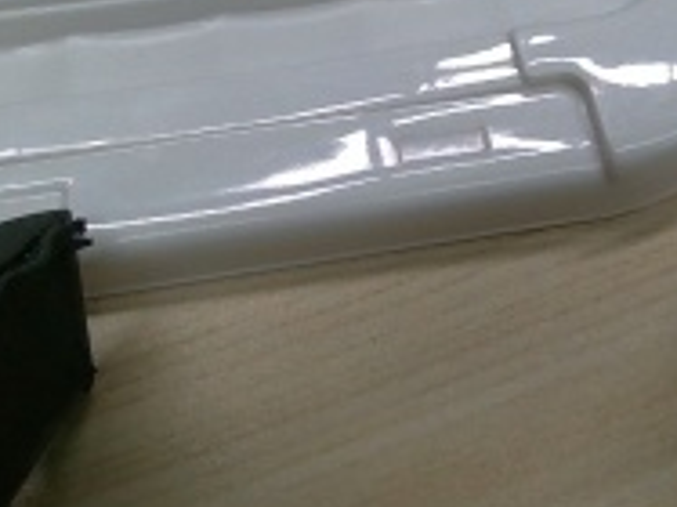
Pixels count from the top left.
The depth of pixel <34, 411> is 80 millimeters.
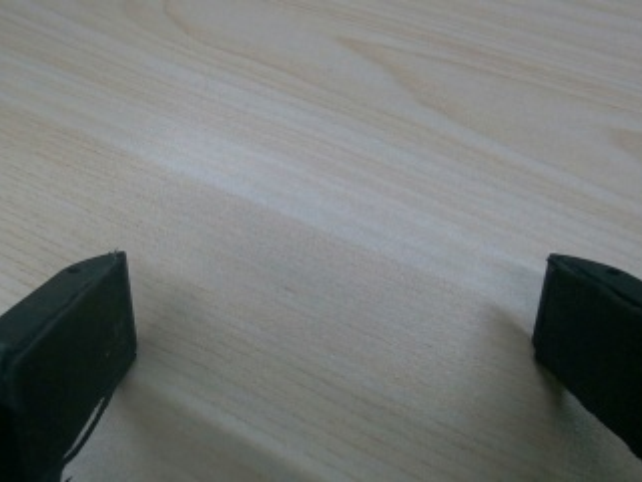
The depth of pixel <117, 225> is 109 millimeters.
